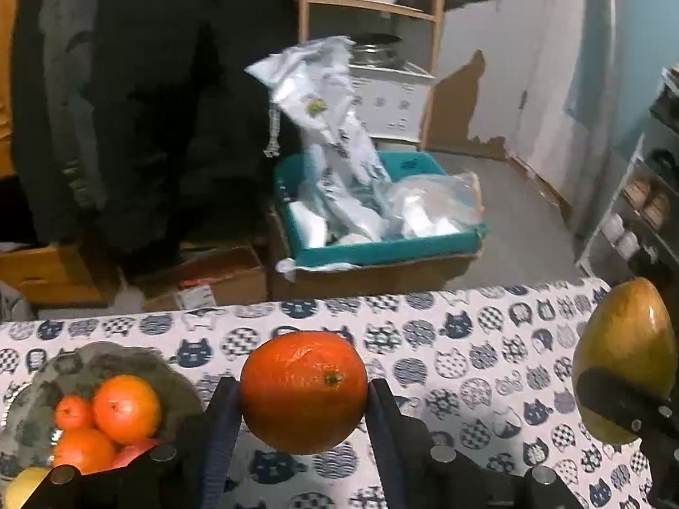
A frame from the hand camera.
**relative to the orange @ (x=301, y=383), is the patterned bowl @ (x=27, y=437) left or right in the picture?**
left

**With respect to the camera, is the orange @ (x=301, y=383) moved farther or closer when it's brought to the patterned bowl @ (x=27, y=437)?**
farther

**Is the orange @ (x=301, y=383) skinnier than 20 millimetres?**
No

